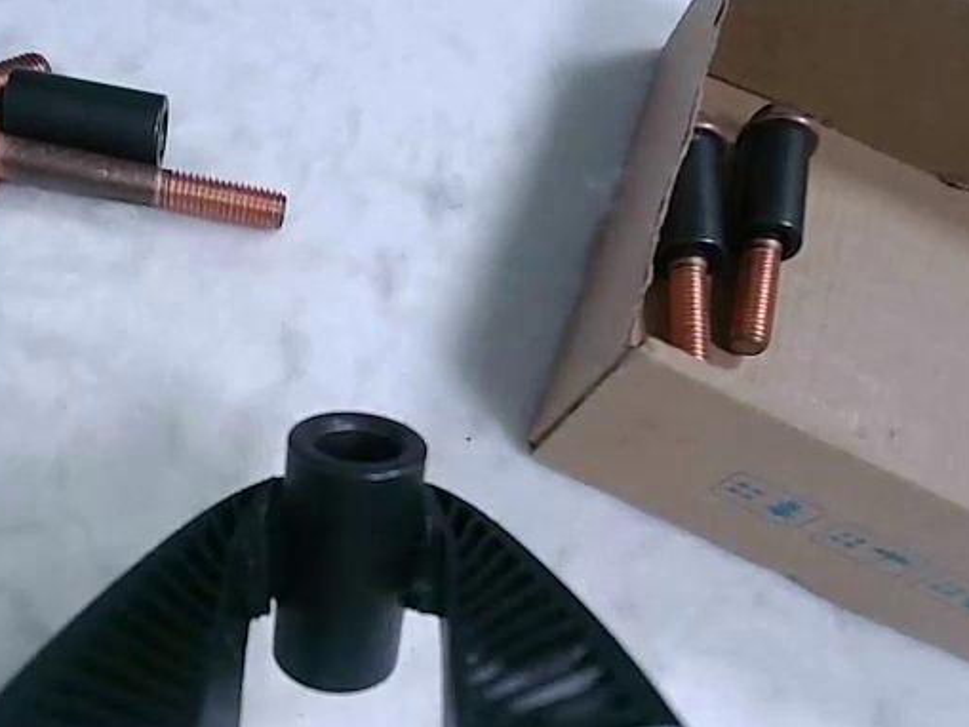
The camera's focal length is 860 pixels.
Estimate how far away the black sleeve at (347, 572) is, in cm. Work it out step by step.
Actual size ≈ 4.1 cm
Edge pixels: (338, 691), (361, 414)
Size in the image = √((361 - 338)² + (691 - 414)²) = 278 px
Distance from the camera = focal length × actual size / size in the image = 860 × 4.1 / 278 = 12.7 cm
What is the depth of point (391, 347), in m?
0.198
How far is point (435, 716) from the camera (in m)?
0.160
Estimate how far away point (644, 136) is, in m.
0.227
